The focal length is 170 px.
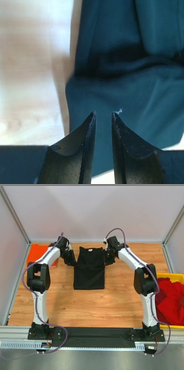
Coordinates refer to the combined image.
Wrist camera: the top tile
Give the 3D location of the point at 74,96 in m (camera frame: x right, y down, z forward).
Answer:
(-0.018, 0.004, 0.176)

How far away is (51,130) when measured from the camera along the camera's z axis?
0.206 metres

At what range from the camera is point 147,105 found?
0.210 meters

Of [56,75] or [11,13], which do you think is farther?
[56,75]

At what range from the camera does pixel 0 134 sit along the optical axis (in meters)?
0.180

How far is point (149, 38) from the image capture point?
0.572 feet

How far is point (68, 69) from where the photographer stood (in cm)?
17.4

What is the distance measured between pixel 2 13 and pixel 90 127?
4.23 inches

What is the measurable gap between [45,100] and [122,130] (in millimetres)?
106

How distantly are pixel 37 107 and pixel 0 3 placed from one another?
98mm

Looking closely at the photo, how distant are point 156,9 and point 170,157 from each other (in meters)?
0.172

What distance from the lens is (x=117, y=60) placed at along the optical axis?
0.569 ft

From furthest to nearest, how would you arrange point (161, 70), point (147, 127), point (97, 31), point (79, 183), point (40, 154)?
1. point (147, 127)
2. point (161, 70)
3. point (97, 31)
4. point (79, 183)
5. point (40, 154)

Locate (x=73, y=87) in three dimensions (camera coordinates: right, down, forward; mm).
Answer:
(-18, -4, 173)

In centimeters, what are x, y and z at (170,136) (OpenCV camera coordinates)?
(14.0, 7.9, 28.4)

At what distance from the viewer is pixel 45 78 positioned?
0.554 feet

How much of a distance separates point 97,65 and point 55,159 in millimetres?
142

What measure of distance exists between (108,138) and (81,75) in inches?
3.72

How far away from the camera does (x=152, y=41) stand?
17.6 cm

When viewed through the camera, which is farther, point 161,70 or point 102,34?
point 161,70

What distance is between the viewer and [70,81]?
0.175m

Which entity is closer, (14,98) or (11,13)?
(11,13)

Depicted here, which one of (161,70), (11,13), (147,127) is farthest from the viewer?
(147,127)
